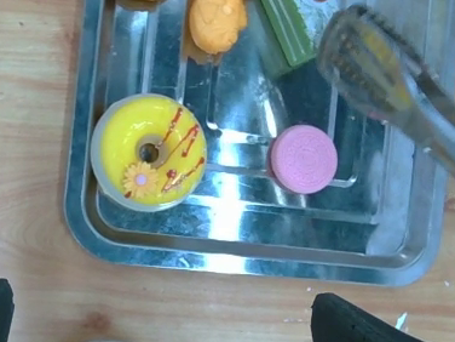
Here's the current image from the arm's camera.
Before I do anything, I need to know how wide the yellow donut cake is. ~2.6 inches
